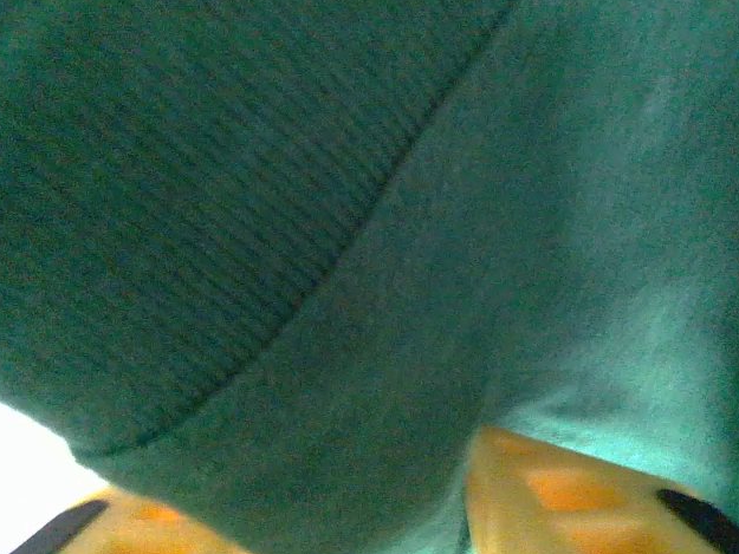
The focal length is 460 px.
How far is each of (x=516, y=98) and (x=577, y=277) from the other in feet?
0.120

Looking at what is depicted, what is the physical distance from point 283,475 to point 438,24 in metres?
0.068

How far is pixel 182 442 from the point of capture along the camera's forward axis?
0.061 metres

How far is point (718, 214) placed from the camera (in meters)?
0.084

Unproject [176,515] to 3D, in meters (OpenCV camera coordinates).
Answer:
(-0.026, 0.032, 0.062)

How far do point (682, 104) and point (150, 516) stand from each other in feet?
0.339

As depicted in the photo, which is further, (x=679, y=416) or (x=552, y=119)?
(x=679, y=416)

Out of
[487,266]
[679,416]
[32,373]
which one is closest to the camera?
[32,373]

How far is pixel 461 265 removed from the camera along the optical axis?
74 millimetres

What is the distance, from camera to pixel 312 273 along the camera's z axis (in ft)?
0.205

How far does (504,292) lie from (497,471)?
3.0cm

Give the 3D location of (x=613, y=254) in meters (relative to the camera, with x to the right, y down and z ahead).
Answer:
(0.046, -0.004, 0.086)

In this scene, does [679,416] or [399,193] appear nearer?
[399,193]

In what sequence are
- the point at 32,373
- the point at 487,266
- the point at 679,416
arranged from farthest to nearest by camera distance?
the point at 679,416 > the point at 487,266 > the point at 32,373

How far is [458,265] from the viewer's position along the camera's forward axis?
0.241 feet

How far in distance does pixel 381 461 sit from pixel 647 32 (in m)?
0.081

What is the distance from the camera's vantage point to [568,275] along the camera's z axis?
3.34 inches

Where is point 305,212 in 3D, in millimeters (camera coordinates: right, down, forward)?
(-8, -8, 60)

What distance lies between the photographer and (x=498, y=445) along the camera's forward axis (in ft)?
0.258

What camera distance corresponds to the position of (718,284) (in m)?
0.091

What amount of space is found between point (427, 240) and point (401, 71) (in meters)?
0.024

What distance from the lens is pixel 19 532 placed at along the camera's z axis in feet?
0.308

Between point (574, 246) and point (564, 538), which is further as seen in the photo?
point (574, 246)
